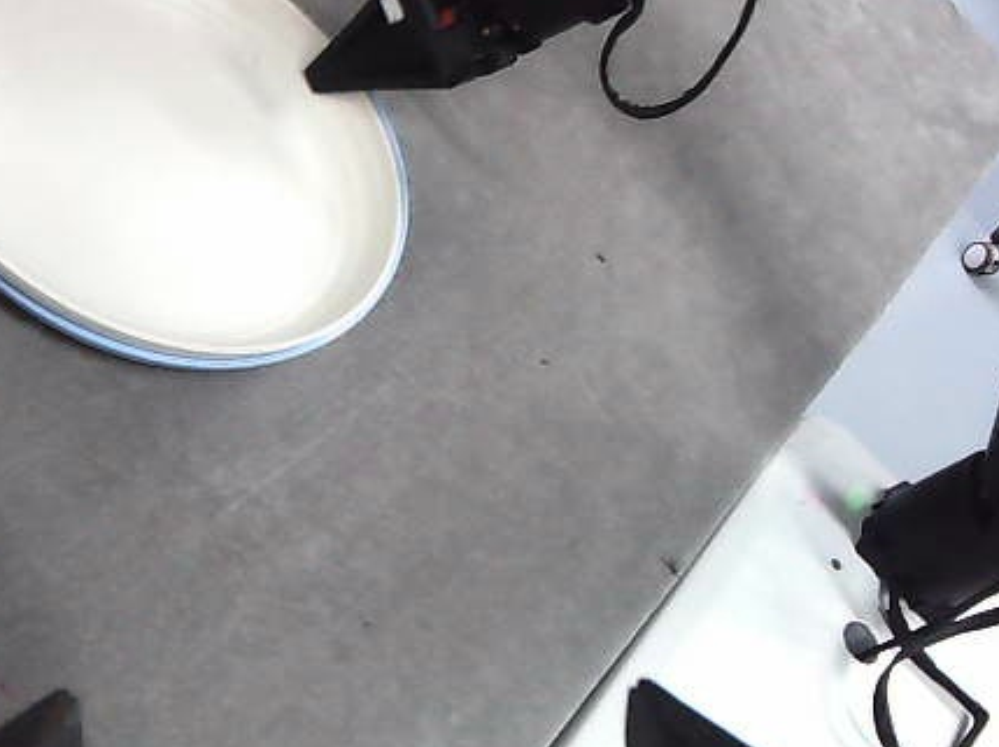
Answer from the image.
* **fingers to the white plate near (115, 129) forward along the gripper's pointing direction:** 13.6 in
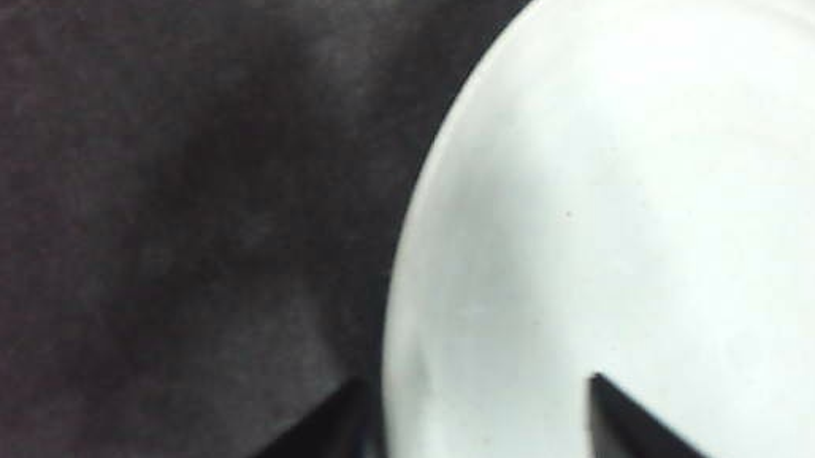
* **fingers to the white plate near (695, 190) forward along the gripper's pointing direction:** 3.1 in
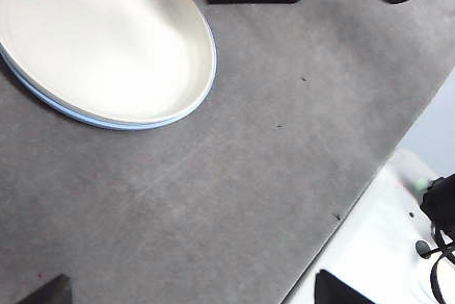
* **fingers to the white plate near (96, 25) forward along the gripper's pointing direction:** 13.9 in
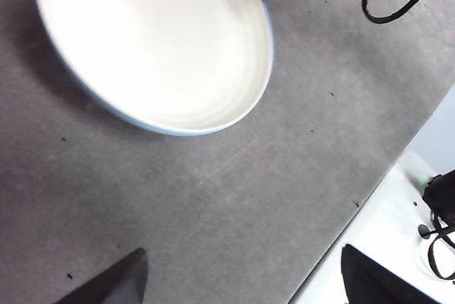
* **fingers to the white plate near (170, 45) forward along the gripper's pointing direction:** 11.7 in
